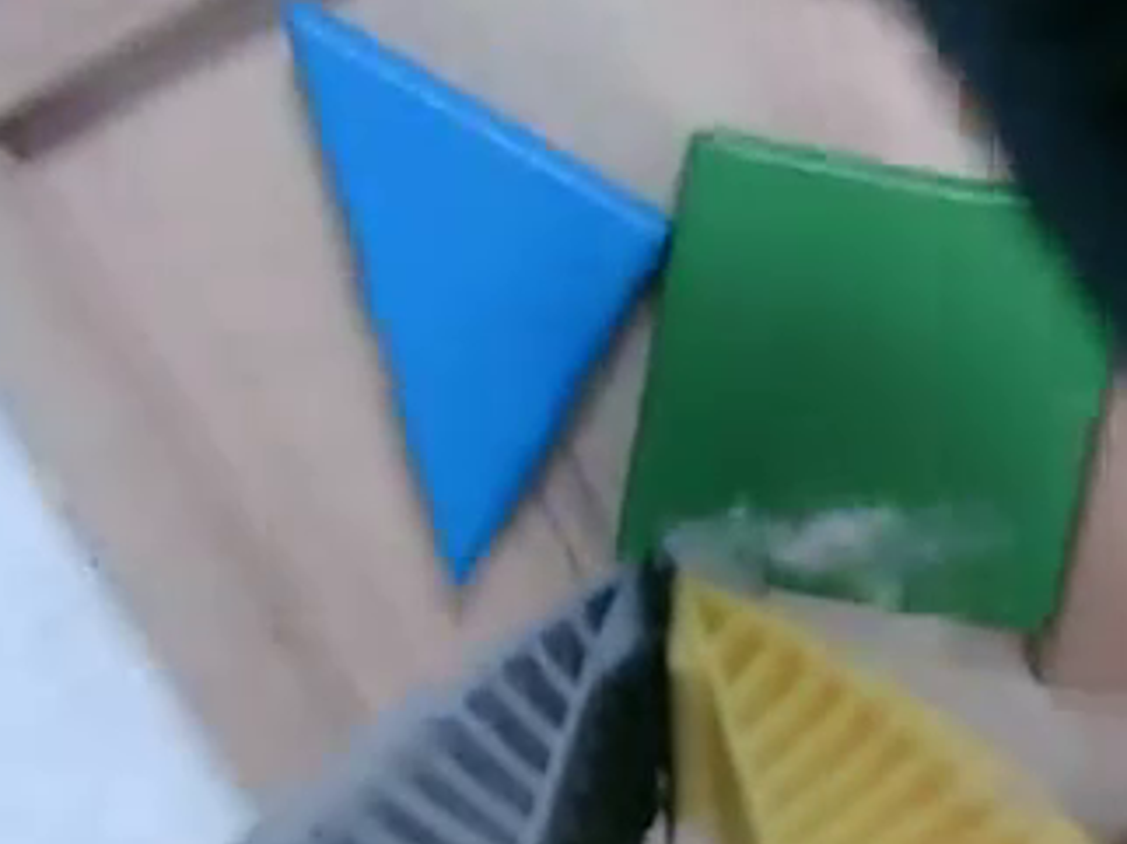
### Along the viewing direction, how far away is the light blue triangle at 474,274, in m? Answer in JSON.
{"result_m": 0.129}

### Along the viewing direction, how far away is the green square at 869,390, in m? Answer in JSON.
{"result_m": 0.131}

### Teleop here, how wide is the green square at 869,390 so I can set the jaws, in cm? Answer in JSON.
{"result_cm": 3.8}

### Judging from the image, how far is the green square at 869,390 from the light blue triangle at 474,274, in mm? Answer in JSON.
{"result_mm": 34}

